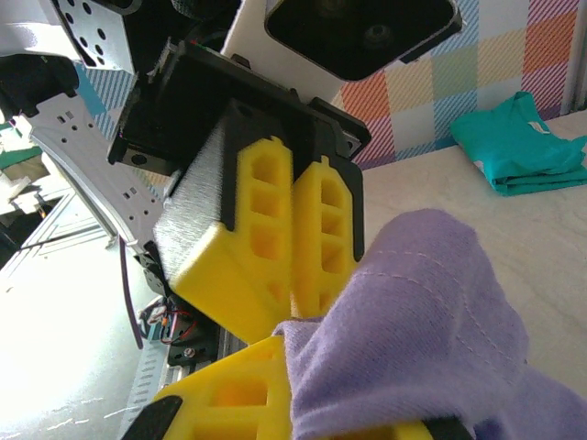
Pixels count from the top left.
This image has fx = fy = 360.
Distance of the spot at (455,334) from the lens?
[a] 24.3 centimeters
[b] 6.8 centimeters
[c] 12.8 centimeters
Answer: b
Could you estimate how far the spot at (467,399) is from the camera?
[a] 11.9 centimeters
[b] 22.7 centimeters
[c] 43.4 centimeters
[d] 6.2 centimeters
Answer: d
Estimate the distance that separates the spot at (407,261) and the spot at (521,168).
[a] 30.3 centimeters
[b] 104.4 centimeters
[c] 56.2 centimeters
[d] 193.9 centimeters
Answer: c
If you stretched a string from the spot at (221,14) straight to the spot at (49,43), how long would it be?
[a] 16.8 centimeters
[b] 36.0 centimeters
Answer: a
Does the spot at (435,367) appear deeper in the image than the spot at (521,168)?
[a] No
[b] Yes
Answer: a
From the camera's point of view, how much farther is the spot at (221,14) than the spot at (407,261)?
[a] 10.5 centimeters
[b] 5.1 centimeters
Answer: a
